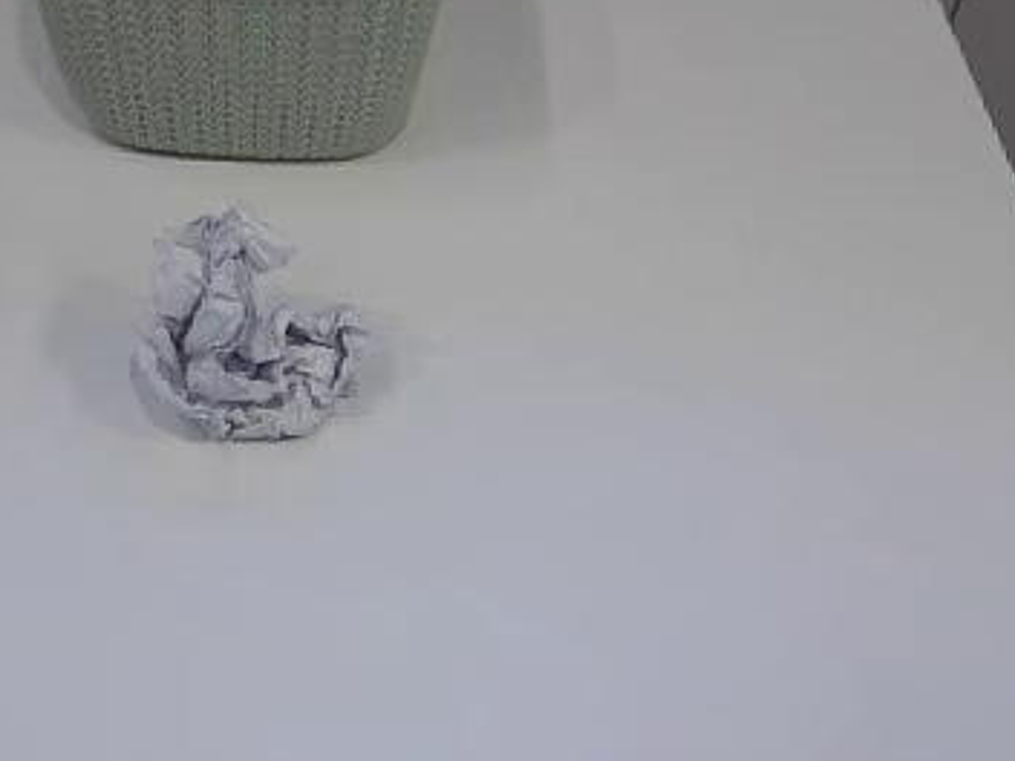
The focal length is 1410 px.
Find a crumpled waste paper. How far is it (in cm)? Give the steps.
Location: (243, 350)
Edges: (156, 263), (322, 423)
Apparent size = sqrt((322 - 156)^2 + (423 - 263)^2) = 231 px
Physical size: about 7.0 cm
Depth = focal length * physical size / apparent size = 1410 * 7.0 / 231 = 42.7 cm
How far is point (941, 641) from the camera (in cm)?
42.3
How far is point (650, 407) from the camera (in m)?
0.47
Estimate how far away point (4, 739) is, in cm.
37.1
